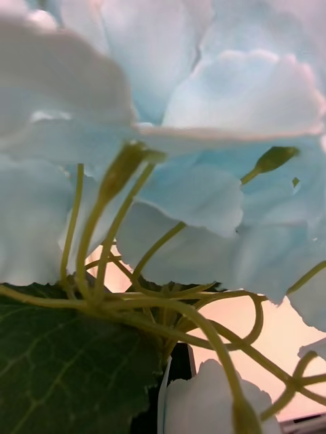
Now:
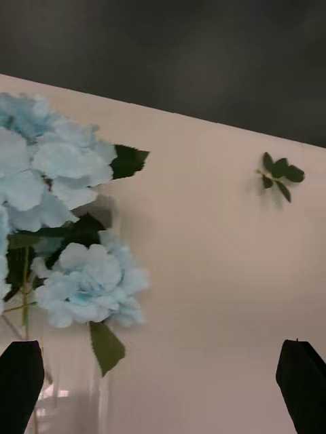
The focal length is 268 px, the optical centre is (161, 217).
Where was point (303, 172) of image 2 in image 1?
out of view
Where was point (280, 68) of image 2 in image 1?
out of view
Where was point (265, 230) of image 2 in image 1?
out of view
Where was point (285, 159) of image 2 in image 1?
out of view
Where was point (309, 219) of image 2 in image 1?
out of view
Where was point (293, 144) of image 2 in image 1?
out of view
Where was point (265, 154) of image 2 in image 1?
out of view
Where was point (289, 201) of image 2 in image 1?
out of view
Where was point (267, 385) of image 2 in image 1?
out of view
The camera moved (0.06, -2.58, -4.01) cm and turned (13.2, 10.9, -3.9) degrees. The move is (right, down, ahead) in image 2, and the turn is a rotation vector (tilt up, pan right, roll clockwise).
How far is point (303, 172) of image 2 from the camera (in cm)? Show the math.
Match in image 1: out of view, so can't triangulate
Depth by eye ≈ 58.1 cm
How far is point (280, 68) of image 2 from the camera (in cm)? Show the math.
Match in image 1: out of view, so can't triangulate
Depth by eye ≈ 145.8 cm
